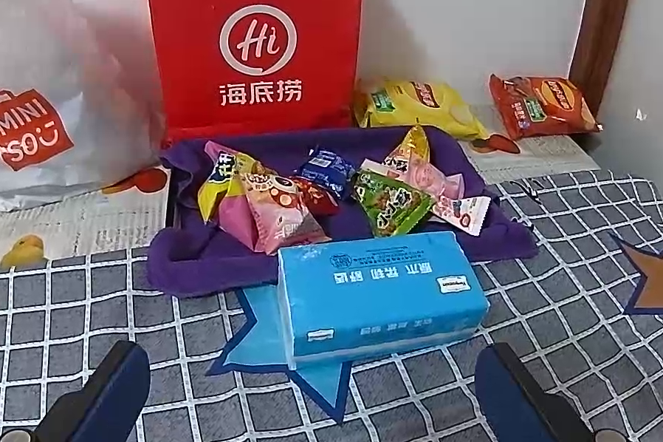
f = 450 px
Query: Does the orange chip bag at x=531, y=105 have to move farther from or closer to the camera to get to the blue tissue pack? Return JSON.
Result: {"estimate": "closer"}
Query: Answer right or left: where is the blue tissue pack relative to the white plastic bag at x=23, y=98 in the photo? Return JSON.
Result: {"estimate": "right"}
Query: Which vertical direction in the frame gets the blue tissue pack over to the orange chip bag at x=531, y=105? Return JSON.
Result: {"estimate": "up"}
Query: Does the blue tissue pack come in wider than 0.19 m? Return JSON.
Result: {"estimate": false}
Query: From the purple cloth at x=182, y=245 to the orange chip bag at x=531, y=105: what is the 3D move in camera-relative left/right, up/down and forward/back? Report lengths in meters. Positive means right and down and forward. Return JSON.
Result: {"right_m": 0.461, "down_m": -0.204, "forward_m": 0.222}
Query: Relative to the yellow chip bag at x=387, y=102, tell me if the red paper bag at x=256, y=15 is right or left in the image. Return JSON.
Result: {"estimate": "left"}
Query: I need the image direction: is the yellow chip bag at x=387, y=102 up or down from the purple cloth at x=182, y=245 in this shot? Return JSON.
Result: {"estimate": "up"}
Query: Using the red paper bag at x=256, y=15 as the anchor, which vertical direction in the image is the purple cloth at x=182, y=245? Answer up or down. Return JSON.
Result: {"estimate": "down"}
